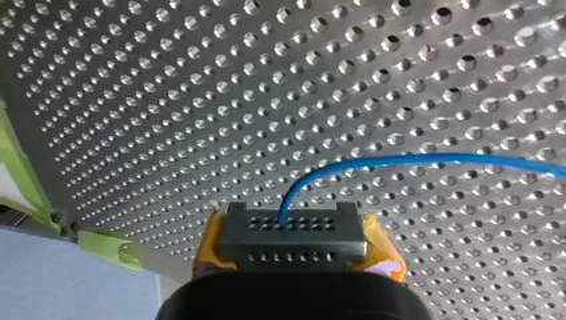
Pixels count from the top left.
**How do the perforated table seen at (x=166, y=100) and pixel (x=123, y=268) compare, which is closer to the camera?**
The perforated table seen at (x=166, y=100)

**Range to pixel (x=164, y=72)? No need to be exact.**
About 286mm

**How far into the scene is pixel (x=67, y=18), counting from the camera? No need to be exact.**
About 284mm

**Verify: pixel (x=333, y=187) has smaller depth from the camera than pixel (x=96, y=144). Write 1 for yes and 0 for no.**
1

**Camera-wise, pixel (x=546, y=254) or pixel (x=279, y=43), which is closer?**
Pixel (x=279, y=43)

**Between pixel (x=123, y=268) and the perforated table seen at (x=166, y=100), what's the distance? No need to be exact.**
About 342mm

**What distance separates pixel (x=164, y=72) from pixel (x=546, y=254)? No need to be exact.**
About 295mm

